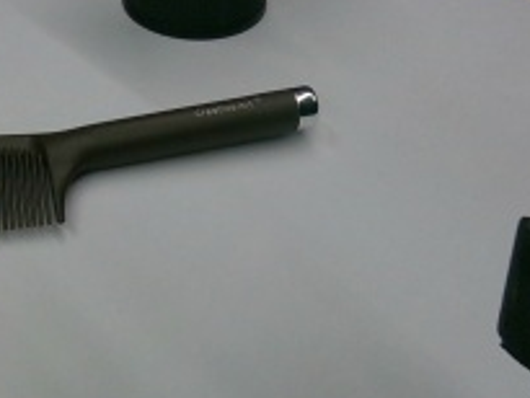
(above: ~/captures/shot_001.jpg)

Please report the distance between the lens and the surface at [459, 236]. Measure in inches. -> 9.1 inches
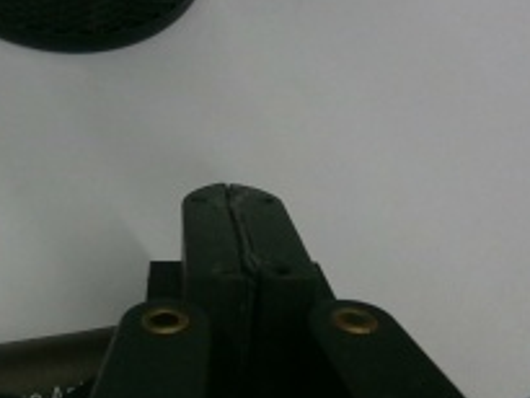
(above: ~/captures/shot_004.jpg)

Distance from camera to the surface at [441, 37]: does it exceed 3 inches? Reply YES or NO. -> YES
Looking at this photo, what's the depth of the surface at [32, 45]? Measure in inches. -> 5.2 inches
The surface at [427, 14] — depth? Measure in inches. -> 7.4 inches
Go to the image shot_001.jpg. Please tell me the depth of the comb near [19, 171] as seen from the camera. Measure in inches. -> 8.1 inches
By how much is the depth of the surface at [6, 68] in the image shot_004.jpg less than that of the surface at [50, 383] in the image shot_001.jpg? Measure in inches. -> 1.4 inches
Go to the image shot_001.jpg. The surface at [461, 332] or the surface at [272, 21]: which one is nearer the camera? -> the surface at [461, 332]
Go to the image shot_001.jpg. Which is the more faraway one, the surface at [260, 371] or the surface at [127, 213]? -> the surface at [127, 213]
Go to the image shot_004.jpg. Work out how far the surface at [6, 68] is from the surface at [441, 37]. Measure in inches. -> 5.2 inches
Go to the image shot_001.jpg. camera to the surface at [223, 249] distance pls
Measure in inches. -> 8.2 inches
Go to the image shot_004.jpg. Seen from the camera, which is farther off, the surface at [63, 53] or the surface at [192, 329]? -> the surface at [63, 53]
